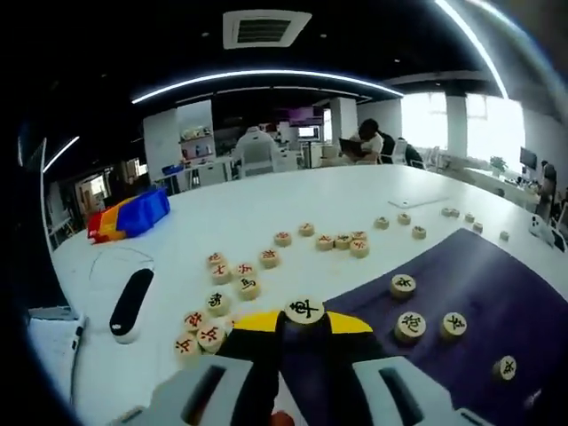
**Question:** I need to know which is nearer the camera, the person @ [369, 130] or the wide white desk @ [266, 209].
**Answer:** the wide white desk

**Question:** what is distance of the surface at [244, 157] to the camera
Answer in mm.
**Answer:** approximately 2314 mm

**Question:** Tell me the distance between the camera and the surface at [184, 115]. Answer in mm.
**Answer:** approximately 2754 mm

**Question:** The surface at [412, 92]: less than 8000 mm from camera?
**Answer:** yes

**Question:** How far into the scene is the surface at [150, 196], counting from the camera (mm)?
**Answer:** approximately 382 mm

